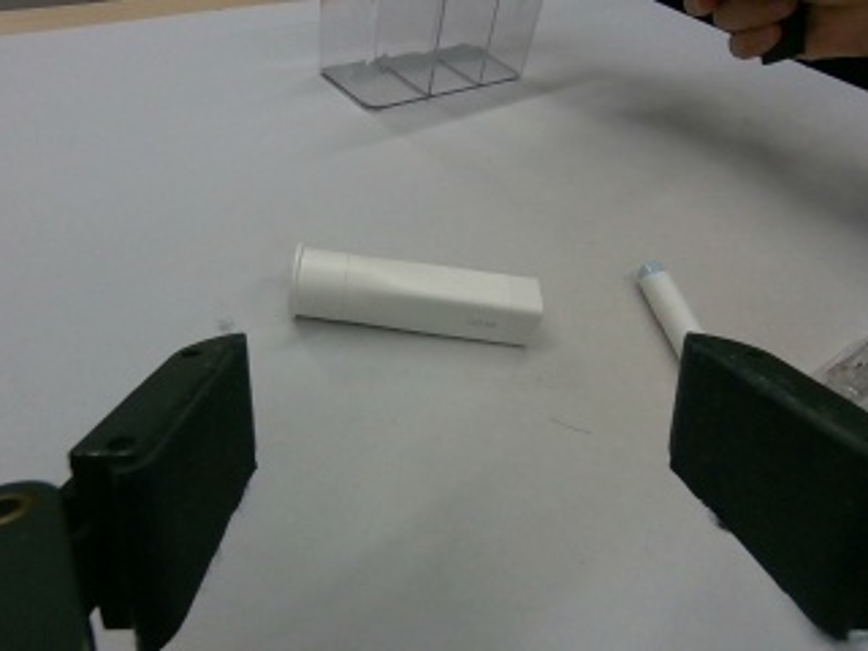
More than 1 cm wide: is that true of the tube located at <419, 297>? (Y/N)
Y
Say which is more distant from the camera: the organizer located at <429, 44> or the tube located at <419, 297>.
the organizer
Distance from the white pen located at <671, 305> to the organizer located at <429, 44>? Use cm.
19.8 cm
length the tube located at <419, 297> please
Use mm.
87 mm
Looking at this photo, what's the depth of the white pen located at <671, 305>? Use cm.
23.2 cm
